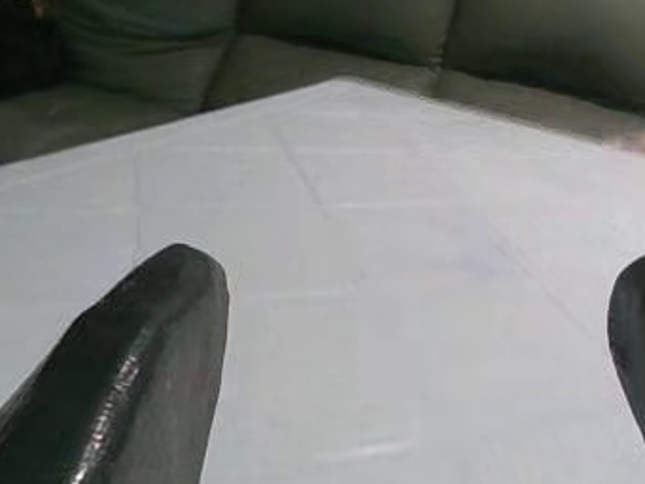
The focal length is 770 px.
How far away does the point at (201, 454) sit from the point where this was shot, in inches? approx. 3.7in
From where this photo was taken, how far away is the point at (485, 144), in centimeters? approx. 69.3cm
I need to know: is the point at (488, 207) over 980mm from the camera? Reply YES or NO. NO
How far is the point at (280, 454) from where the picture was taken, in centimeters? approx. 25.3cm
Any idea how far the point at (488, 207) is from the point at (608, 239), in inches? approx. 3.2in
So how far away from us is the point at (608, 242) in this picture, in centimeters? approx. 49.4cm
